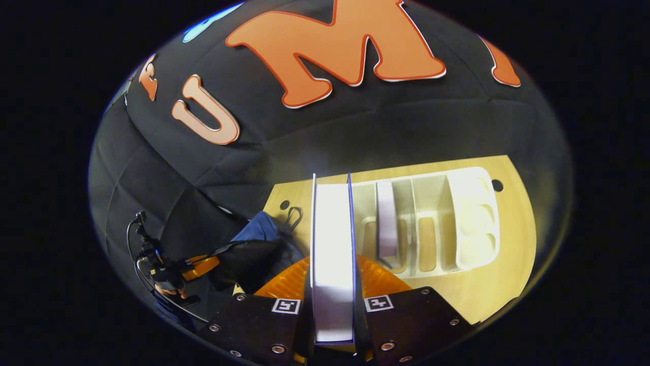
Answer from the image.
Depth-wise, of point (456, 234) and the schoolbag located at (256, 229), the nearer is point (456, 234).
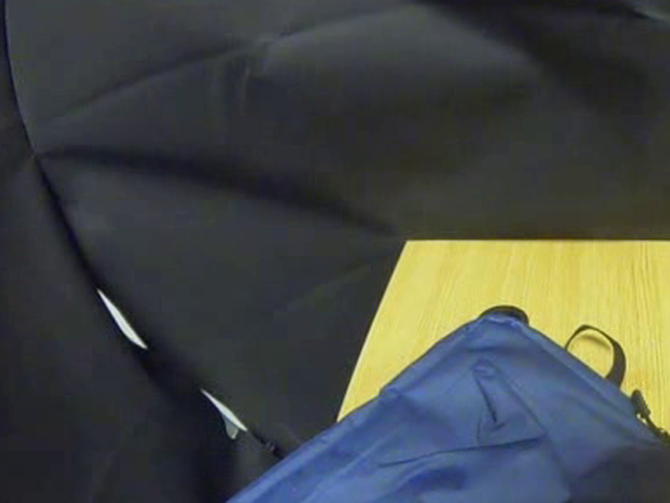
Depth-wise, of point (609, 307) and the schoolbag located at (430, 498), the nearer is the schoolbag located at (430, 498).
